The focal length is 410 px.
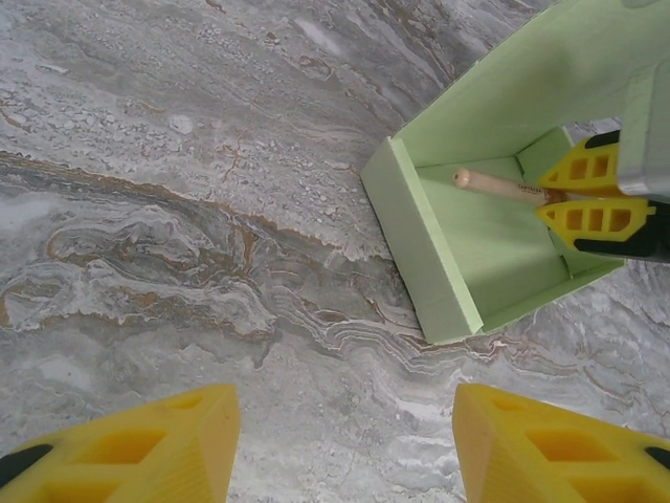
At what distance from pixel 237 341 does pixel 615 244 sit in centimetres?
17.9

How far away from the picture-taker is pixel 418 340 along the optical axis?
216 mm

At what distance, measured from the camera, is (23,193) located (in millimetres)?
153

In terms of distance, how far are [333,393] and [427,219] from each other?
90 millimetres

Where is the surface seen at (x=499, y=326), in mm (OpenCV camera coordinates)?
(83, 39, 214)

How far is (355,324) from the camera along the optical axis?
0.661 ft

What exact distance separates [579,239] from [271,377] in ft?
0.56

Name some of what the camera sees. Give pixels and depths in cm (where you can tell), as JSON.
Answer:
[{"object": "stick", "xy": [500, 186], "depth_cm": 21.5}, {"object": "box", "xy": [461, 262]}]

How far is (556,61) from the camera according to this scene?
155 mm

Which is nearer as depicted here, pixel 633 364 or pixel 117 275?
pixel 117 275

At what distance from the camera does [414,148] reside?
21.6 cm

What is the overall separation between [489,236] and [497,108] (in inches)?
3.85

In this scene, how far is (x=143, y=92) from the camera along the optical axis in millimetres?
188

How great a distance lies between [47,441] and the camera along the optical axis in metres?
0.07

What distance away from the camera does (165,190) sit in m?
0.18

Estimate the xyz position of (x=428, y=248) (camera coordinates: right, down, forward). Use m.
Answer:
(0.041, -0.002, 0.191)

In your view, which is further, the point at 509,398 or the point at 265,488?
the point at 265,488
